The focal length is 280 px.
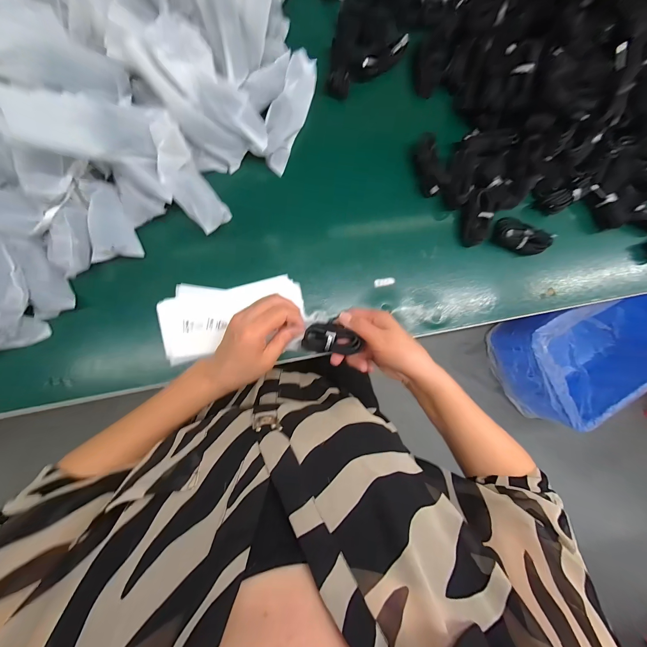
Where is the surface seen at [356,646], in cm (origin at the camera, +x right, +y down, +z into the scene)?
(1.6, 15.6, 13.3)

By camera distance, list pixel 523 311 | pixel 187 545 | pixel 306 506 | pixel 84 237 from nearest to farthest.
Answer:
pixel 187 545 < pixel 306 506 < pixel 84 237 < pixel 523 311

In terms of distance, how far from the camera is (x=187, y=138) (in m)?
0.34

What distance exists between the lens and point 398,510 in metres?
0.20

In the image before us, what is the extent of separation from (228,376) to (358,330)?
155mm

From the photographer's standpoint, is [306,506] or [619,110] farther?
[619,110]

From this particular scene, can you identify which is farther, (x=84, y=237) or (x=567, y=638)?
(x=84, y=237)

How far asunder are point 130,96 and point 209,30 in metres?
0.12

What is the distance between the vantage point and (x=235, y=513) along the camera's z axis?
0.603ft

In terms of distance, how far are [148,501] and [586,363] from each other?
5.506 ft

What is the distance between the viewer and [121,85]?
12.01 inches

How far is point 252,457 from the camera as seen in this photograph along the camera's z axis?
215mm

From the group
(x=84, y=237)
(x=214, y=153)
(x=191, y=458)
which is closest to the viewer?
(x=191, y=458)

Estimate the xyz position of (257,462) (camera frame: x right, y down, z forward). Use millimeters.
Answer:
(-51, 107, 212)

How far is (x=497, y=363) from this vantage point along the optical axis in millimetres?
1170

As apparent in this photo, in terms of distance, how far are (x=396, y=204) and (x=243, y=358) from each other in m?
0.34

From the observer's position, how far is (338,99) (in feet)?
1.32

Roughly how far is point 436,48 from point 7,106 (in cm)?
51.7

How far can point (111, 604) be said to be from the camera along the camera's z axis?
0.15 metres

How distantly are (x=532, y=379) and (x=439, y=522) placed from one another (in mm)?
1044

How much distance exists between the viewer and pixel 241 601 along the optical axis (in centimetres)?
14.5

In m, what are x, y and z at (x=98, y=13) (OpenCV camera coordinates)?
(-0.239, -0.328, 0.292)

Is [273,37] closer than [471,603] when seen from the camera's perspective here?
No
